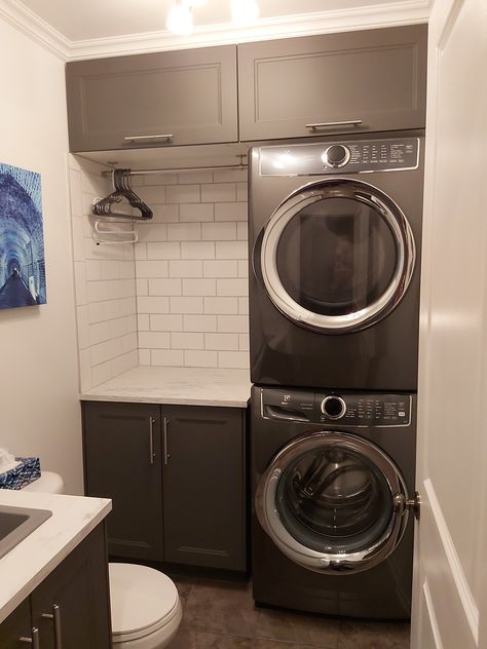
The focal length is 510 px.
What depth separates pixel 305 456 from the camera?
6.81ft

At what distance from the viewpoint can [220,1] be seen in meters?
1.91

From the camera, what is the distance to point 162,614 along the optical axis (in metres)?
1.66

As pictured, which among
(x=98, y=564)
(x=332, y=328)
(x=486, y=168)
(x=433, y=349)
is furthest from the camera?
(x=332, y=328)

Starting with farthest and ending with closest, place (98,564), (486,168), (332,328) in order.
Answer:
(332,328)
(98,564)
(486,168)

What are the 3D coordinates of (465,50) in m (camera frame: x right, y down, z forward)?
(0.37, -0.45, 0.84)

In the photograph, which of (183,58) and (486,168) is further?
(183,58)

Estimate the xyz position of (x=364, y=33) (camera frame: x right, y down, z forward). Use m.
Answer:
(0.48, -1.15, 1.99)

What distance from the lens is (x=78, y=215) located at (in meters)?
2.38

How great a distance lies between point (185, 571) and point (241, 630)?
17.8 inches

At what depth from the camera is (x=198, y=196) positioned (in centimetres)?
280

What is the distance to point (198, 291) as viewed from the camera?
287cm

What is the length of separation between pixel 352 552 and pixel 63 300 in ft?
5.36

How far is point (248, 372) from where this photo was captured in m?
2.80

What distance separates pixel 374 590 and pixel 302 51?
7.26ft

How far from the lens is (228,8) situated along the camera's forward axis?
1.98 m

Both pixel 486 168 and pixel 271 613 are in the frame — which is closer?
pixel 486 168

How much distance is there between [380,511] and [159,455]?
1008 mm

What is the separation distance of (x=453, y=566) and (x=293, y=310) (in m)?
1.22

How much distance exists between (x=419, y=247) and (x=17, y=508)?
157cm

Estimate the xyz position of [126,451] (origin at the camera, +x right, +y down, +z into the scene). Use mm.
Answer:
(-555, 604, 2406)

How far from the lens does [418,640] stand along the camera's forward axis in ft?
4.09

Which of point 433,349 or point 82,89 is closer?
point 433,349
